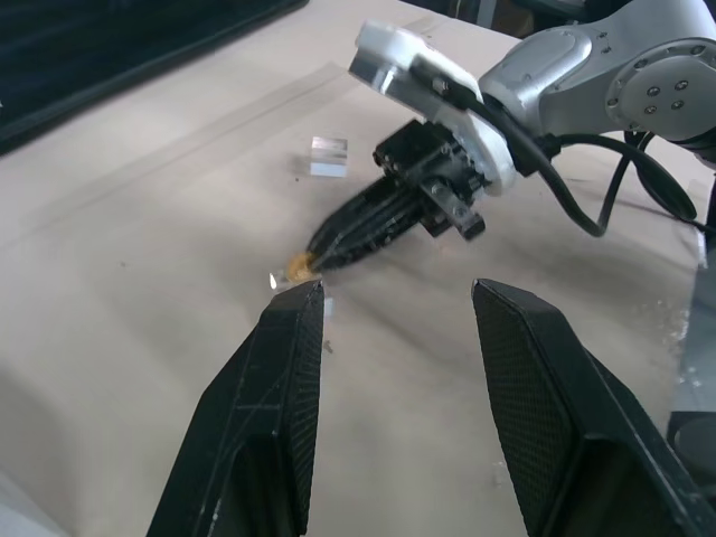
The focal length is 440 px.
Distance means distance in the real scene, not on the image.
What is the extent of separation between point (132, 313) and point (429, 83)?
203 millimetres

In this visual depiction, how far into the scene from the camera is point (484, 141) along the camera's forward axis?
213mm

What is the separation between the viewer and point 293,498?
6.5 centimetres

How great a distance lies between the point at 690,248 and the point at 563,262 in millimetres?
113

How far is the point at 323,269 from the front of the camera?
0.845 ft

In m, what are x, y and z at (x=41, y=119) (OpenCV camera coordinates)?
(-0.243, -0.115, 0.336)

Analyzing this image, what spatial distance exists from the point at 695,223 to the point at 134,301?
415 millimetres

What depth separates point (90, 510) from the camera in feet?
0.611

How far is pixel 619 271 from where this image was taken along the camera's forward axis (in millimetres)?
313

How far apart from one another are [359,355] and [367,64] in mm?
148

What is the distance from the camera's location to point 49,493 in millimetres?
189

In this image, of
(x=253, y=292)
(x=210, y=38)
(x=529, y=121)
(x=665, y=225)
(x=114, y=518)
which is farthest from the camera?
(x=210, y=38)

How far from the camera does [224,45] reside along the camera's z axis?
1.637ft

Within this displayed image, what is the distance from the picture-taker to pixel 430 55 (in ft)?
0.616

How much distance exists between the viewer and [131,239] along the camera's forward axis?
0.959 feet

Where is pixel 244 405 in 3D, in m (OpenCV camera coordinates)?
(-0.016, 0.019, 0.063)

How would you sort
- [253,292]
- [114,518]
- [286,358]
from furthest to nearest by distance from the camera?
1. [253,292]
2. [114,518]
3. [286,358]

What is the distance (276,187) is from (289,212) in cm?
3.1

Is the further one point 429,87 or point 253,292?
point 253,292

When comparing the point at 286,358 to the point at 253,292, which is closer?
the point at 286,358

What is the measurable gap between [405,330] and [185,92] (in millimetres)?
326

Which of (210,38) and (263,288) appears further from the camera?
(210,38)

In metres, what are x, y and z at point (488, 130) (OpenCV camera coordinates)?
(0.062, -0.067, 0.213)
